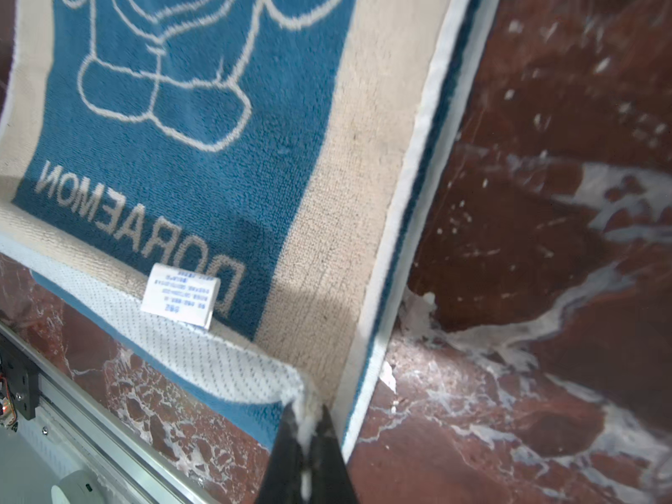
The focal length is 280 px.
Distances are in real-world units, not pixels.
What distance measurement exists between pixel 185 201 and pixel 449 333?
0.148 metres

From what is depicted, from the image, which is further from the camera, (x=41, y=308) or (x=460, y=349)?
(x=41, y=308)

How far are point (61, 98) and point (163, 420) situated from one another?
24.8cm

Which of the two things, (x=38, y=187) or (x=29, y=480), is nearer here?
(x=38, y=187)

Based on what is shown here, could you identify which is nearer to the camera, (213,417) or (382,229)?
(382,229)

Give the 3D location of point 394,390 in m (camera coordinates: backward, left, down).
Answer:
(-0.146, -0.028, 0.065)

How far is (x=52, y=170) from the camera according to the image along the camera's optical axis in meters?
0.192

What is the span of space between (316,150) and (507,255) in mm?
90

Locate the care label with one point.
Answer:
(179, 296)

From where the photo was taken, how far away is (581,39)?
0.109 meters

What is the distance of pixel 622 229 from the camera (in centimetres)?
11.1

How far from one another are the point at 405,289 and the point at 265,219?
0.242 feet

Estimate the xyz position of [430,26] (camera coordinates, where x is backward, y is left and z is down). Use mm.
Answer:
(-119, -37, -84)

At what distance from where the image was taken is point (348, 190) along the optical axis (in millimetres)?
131

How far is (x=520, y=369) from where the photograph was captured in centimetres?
12.7

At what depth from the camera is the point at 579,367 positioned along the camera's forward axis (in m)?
0.120

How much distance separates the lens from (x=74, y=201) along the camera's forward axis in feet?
0.598

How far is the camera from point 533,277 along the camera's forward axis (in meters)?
0.122
